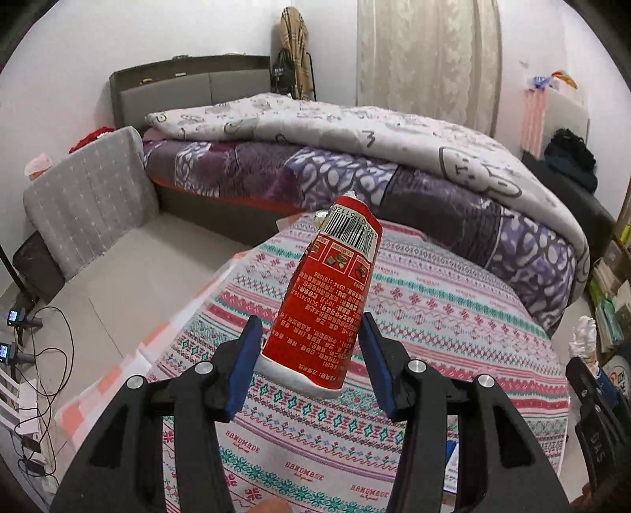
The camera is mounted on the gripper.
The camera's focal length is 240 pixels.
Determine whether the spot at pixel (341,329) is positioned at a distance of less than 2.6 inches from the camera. no
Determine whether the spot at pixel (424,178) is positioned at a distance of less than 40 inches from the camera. yes
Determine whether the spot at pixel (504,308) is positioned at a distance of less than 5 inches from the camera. no
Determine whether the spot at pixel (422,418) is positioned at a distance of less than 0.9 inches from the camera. no
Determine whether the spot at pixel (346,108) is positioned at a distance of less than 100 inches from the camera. yes
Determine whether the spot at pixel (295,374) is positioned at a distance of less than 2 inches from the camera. no
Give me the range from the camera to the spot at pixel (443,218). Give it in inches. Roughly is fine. around 17 inches
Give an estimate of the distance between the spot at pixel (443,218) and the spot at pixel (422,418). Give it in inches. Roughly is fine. around 19 inches
